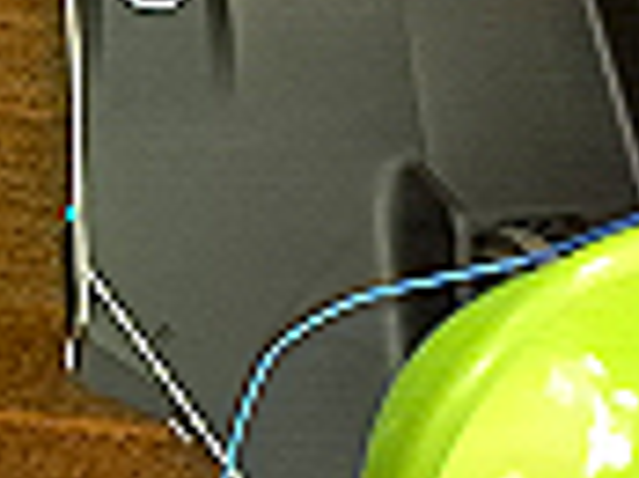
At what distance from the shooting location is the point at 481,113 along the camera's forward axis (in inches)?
20.61

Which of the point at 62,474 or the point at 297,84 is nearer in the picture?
the point at 297,84

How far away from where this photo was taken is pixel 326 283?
0.420m

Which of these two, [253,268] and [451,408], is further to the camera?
[253,268]

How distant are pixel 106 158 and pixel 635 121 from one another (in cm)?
40.9

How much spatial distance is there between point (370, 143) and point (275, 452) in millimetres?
205

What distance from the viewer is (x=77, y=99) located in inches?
15.77

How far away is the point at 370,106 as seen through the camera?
1.485 feet

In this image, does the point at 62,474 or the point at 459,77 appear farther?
the point at 62,474

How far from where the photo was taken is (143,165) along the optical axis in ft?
1.328

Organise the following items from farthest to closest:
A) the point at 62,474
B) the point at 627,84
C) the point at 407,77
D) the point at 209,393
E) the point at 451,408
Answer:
1. the point at 62,474
2. the point at 627,84
3. the point at 407,77
4. the point at 209,393
5. the point at 451,408

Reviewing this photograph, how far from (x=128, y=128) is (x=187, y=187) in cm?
5.2

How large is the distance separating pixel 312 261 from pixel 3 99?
17.30 inches

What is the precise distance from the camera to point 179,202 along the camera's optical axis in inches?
16.00

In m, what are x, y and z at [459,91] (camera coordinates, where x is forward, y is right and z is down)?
(0.522, 0.104, -0.111)

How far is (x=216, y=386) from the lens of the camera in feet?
1.292

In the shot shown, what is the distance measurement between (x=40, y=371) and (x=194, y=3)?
16.72 inches

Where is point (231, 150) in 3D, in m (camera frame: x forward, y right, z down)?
(0.421, -0.056, -0.056)

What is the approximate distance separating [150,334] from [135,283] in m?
0.032

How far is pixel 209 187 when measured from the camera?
413mm

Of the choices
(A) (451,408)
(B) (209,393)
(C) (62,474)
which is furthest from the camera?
(C) (62,474)

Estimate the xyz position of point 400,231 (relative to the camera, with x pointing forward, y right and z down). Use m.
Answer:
(0.436, 0.050, -0.005)

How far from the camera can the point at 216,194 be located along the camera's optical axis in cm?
41.3
